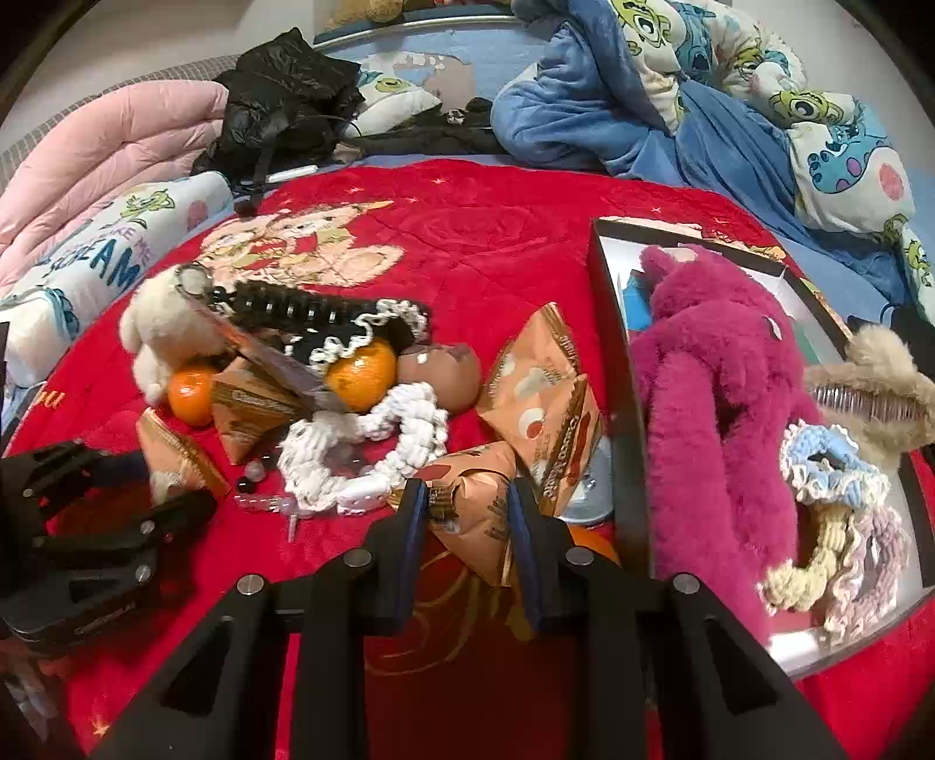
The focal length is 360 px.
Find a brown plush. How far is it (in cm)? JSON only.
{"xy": [439, 368], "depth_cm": 16.6}
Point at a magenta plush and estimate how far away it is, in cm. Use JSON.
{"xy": [712, 380], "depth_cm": 11.6}
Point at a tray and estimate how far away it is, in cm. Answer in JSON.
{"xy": [614, 374], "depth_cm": 16.7}
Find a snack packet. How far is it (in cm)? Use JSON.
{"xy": [473, 520], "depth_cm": 11.5}
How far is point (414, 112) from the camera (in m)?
0.88
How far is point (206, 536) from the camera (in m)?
0.13
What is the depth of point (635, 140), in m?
0.54
